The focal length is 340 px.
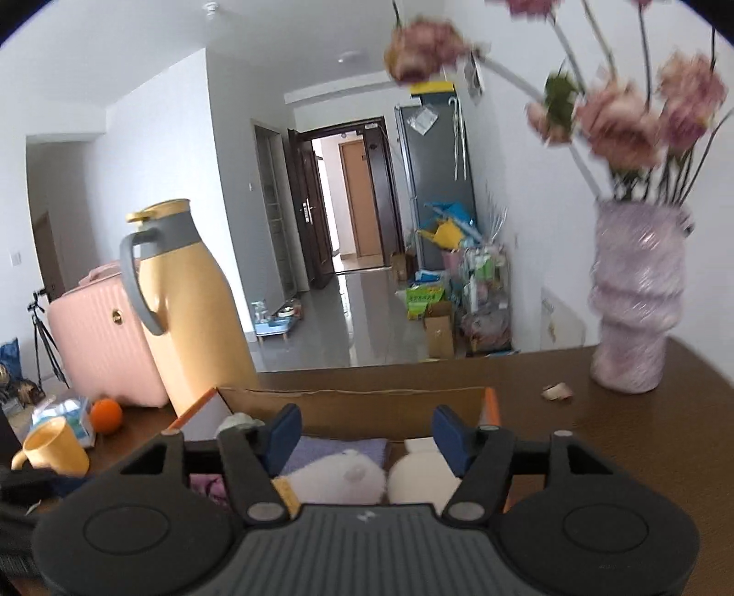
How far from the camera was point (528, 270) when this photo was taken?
1.474 meters

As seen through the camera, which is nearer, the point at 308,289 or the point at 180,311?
the point at 180,311

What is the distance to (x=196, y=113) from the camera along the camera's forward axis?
7.112 feet

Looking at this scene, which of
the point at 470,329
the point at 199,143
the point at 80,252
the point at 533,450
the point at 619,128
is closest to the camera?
the point at 533,450

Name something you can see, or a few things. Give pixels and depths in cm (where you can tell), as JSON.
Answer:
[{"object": "orange", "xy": [106, 415], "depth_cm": 42.9}, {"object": "yellow mug", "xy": [51, 447]}, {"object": "tall yellow thermos jug", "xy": [193, 312], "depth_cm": 37.5}]

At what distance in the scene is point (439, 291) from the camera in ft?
8.543

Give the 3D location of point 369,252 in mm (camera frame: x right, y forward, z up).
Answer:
(20, 4962, 1140)

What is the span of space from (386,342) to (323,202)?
2.743 m

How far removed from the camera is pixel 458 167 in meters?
2.569

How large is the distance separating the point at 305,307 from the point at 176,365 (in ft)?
10.979

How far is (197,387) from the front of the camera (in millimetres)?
396

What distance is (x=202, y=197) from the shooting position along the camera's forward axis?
245.2 centimetres

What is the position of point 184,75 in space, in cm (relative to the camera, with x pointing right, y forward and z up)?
(-160.2, 202.5, 221.2)

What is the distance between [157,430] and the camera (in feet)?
1.446

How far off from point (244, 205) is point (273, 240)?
688 mm

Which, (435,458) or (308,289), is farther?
(308,289)

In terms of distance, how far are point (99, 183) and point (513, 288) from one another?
388.2cm

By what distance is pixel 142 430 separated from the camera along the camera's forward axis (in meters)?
0.443
